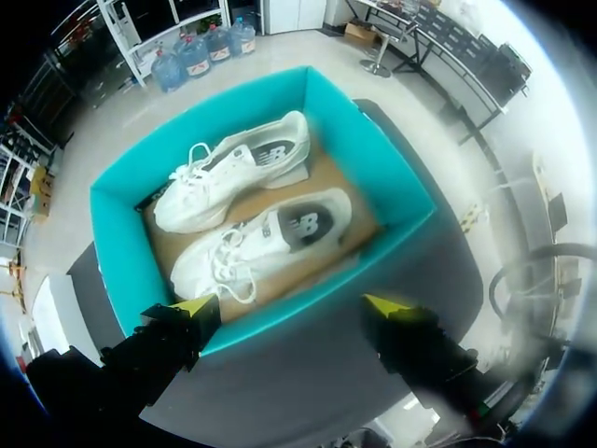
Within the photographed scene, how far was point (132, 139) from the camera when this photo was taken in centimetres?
123.7

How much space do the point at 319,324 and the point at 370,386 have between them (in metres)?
0.198

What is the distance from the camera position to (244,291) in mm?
229

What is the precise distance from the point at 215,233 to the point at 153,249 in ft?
0.519

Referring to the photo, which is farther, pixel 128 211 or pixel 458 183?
pixel 458 183

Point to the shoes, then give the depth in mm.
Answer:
(234, 172), 260 mm

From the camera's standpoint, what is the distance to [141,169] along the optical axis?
0.783 ft

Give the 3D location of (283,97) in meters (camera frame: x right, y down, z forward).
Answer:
(-0.016, -0.217, 0.283)

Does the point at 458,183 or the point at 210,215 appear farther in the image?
the point at 458,183

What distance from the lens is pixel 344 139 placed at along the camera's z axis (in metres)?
0.287

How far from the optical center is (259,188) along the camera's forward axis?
34.3cm

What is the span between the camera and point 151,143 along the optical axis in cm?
21.1

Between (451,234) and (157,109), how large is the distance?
2.246 m

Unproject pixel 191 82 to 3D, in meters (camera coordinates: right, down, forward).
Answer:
(-1.015, -1.445, 1.399)

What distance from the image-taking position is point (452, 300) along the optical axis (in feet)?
1.057

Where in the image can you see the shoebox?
[113, 243]

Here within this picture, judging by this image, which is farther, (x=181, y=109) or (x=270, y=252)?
(x=181, y=109)

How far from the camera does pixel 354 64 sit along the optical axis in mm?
1551

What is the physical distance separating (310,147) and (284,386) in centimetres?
46.4
